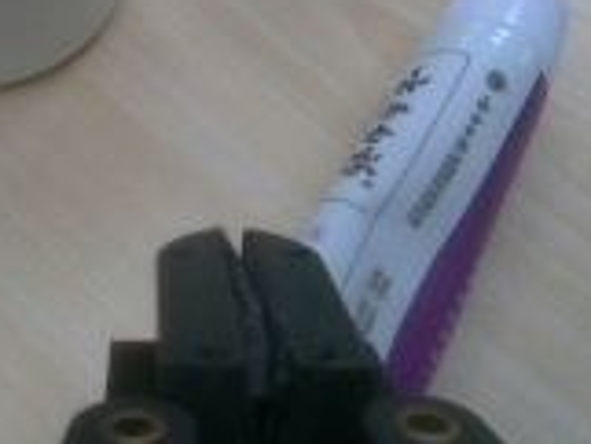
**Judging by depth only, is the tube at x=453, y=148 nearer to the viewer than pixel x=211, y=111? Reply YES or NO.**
YES.

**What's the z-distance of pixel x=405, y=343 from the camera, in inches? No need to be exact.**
Around 6 in.

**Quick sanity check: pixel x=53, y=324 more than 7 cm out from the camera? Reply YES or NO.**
YES.

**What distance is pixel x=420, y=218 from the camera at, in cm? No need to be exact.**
Around 15 cm.

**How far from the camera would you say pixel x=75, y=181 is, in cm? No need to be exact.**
Around 18 cm.

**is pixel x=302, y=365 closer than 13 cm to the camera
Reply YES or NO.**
YES.

